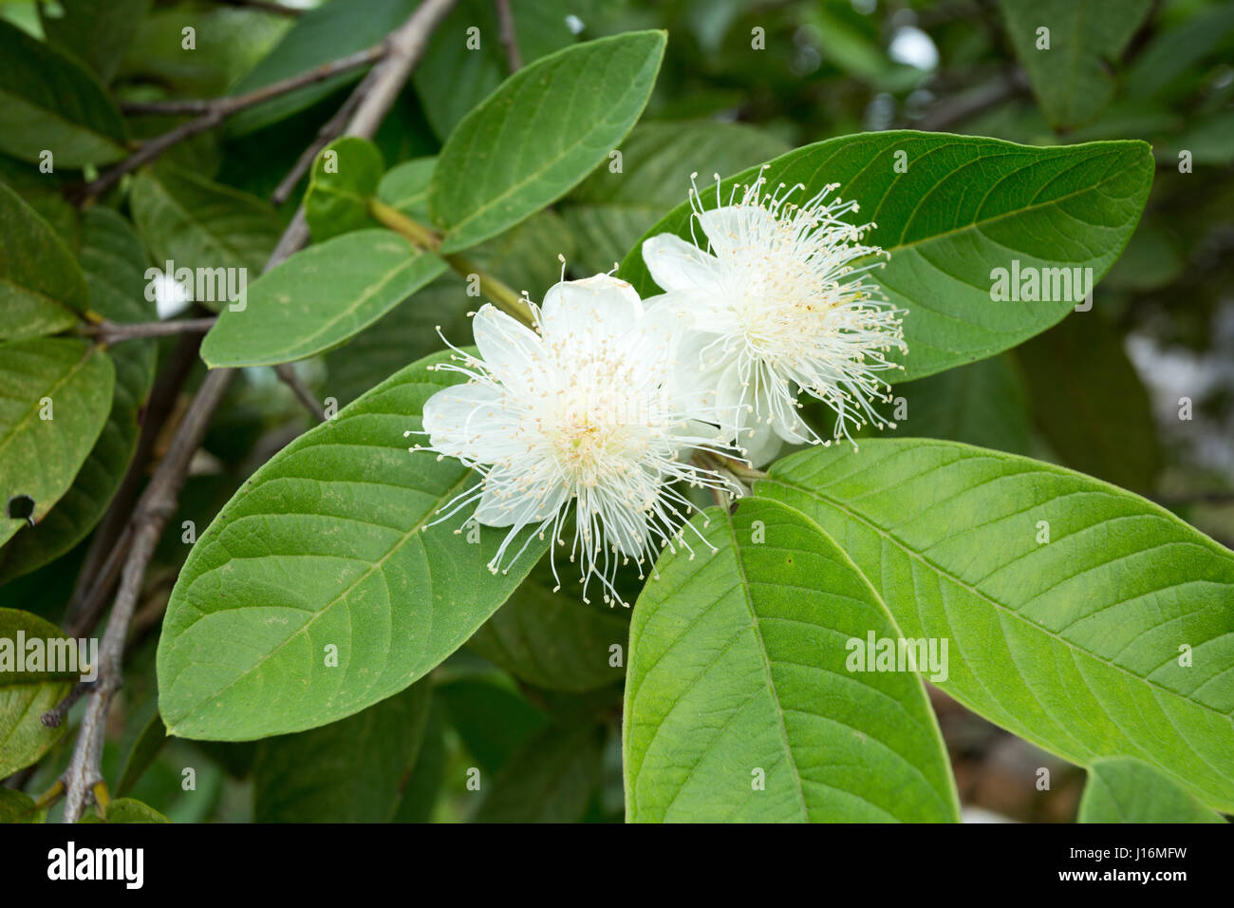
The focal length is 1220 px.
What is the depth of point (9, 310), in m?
0.151
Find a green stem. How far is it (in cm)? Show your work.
Pixel: (452, 259)
Edges: (369, 200), (534, 319)
Size in the image = sqrt((534 - 369)^2 + (319 - 200)^2) = 203 px
Actual size: about 2.7 cm
Depth = focal length * actual size / size in the image = 1220 * 2.7 / 203 = 16.2 cm
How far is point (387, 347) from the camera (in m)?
0.187
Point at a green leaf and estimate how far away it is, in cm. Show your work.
Pixel: (962, 226)
Edges: (646, 234), (1135, 222)
Size in the image = sqrt((1135 - 646)^2 + (234 - 222)^2) = 489 px
Actual size: about 5.6 cm
Depth = focal length * actual size / size in the image = 1220 * 5.6 / 489 = 14.0 cm
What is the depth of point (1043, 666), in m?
0.125
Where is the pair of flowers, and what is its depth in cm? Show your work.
Pixel: (667, 378)
Edges: (449, 508), (883, 252)
Size in the image = sqrt((883 - 449)^2 + (508 - 252)^2) = 504 px
Actual size: about 5.8 cm
Depth = focal length * actual size / size in the image = 1220 * 5.8 / 504 = 14.0 cm
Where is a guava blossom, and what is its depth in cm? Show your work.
Pixel: (575, 427)
Edges: (533, 307), (620, 600)
Size in the image = sqrt((620 - 533)^2 + (600 - 307)^2) = 306 px
Actual size: about 3.5 cm
Depth = focal length * actual size / size in the image = 1220 * 3.5 / 306 = 14.0 cm
